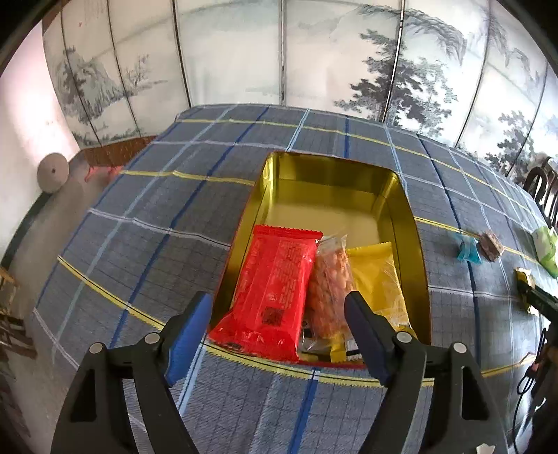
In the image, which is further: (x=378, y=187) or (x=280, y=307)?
(x=378, y=187)

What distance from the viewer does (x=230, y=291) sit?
0.565 feet

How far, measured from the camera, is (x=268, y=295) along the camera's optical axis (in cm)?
14.8

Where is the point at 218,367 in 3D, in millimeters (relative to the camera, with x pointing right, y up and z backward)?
(-52, -114, -159)

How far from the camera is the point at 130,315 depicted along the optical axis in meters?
0.181

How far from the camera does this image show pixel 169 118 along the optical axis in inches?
39.63

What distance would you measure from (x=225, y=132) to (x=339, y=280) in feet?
1.279

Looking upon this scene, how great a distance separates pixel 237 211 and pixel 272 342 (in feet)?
0.581

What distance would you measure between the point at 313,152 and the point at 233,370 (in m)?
0.343

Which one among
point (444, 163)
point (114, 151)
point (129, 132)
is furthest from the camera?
point (114, 151)

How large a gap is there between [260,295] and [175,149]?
37.0cm

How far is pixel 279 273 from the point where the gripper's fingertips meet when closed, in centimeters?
3.2

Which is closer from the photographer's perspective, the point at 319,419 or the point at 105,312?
the point at 319,419

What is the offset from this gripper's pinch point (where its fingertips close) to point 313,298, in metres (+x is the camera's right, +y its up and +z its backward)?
(0.026, -0.010, -0.024)

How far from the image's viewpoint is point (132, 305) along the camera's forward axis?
0.188 m

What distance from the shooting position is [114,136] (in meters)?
1.120

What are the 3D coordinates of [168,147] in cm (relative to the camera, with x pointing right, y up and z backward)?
(-23.2, 19.0, -38.3)

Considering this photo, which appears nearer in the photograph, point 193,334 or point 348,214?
point 193,334

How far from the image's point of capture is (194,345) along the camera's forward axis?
0.082 metres

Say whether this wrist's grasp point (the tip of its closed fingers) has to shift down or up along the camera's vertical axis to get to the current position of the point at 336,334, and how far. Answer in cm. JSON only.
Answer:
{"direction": "down", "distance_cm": 3.3}

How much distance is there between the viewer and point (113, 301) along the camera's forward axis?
18.8 cm

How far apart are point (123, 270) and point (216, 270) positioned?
12.7 cm

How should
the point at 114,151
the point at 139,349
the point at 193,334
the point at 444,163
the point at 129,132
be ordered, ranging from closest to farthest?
the point at 139,349
the point at 193,334
the point at 444,163
the point at 129,132
the point at 114,151

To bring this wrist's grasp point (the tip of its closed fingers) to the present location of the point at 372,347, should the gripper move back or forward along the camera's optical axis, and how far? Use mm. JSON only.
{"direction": "back", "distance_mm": 59}

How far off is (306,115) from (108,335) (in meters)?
0.564

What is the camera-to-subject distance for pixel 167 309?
18.9 centimetres

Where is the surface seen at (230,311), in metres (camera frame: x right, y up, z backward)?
(-0.033, -0.051, -0.140)
